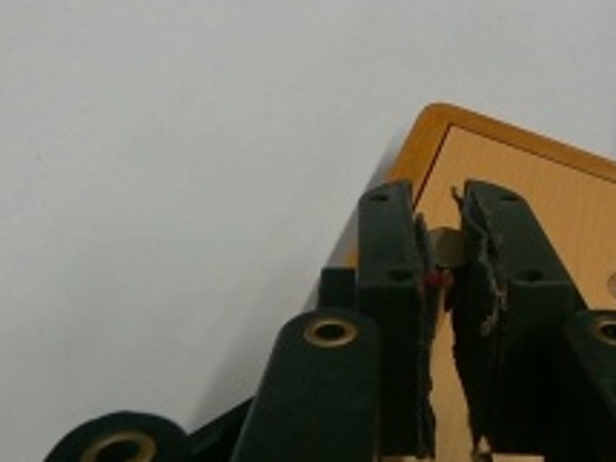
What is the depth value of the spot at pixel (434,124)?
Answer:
165 millimeters
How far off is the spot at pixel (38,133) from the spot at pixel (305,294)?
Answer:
91 millimeters
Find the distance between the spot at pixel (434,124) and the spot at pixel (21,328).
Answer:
111 millimeters
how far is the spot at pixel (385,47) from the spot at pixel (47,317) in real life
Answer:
144 millimeters
